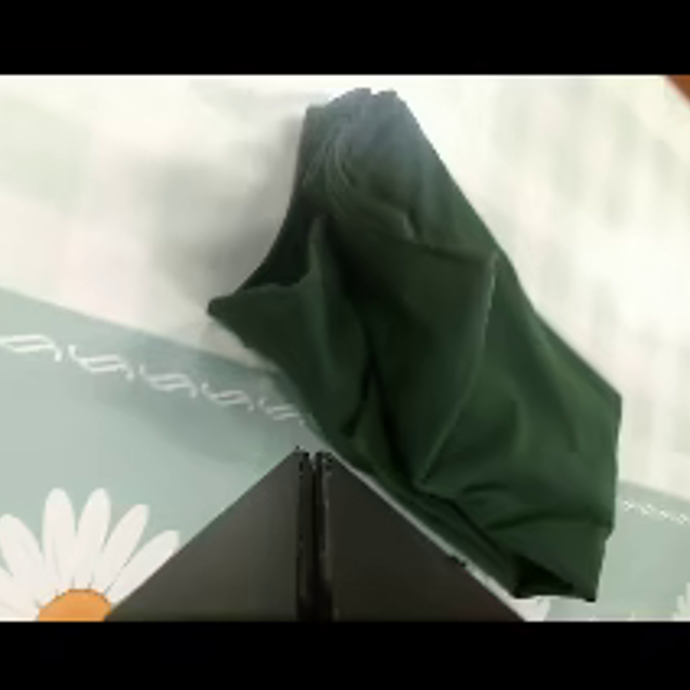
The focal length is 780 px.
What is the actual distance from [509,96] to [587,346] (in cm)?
20.2

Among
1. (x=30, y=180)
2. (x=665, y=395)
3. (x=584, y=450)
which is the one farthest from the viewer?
(x=665, y=395)

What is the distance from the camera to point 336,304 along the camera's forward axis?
37.9 cm

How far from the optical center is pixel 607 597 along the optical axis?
2.039 feet

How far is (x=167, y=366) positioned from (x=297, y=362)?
0.203ft

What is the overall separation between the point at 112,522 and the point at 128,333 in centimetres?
8.3

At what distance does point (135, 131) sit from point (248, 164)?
0.06 m

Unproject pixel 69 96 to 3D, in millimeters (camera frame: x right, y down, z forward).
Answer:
(-119, -108, 338)

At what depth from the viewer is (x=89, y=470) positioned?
0.33 meters

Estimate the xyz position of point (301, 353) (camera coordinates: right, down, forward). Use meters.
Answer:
(-0.021, 0.004, 0.373)

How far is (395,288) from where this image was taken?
1.219ft

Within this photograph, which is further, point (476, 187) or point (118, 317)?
point (476, 187)

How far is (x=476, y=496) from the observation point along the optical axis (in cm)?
46.6

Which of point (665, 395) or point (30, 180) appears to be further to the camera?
point (665, 395)

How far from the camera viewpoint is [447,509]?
0.48 metres

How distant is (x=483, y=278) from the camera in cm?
36.5

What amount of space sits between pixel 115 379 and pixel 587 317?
16.04 inches

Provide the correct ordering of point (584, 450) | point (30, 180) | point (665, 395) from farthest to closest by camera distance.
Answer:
point (665, 395), point (584, 450), point (30, 180)

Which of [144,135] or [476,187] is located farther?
[476,187]

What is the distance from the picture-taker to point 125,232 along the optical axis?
0.35m

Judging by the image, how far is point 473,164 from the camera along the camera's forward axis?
53.2 centimetres

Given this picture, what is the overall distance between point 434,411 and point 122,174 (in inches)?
7.47

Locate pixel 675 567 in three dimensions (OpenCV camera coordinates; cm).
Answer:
(29.6, 20.0, 70.4)
